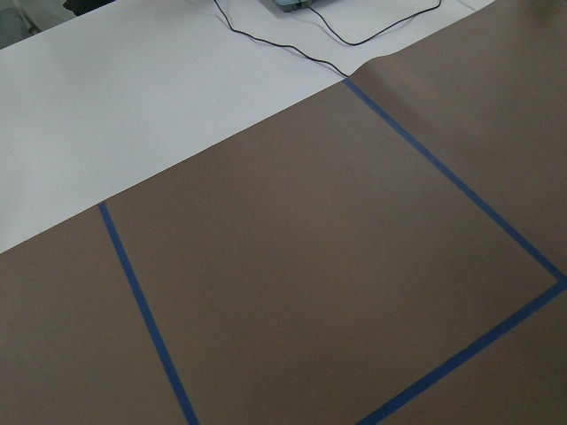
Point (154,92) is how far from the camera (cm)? roughly 82 cm
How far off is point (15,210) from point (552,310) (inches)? roughly 31 in
